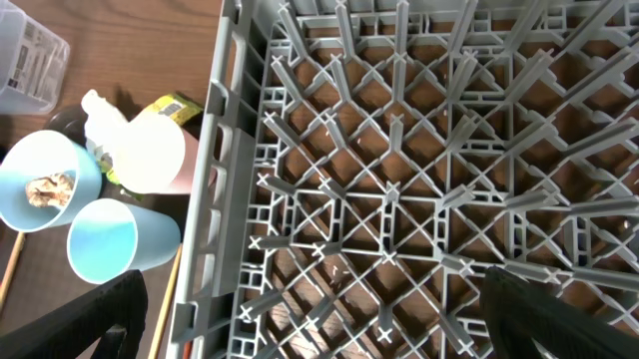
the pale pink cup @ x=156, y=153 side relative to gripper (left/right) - Left
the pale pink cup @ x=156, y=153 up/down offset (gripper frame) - Down: 3.3 cm
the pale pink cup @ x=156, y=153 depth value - 30.3 cm
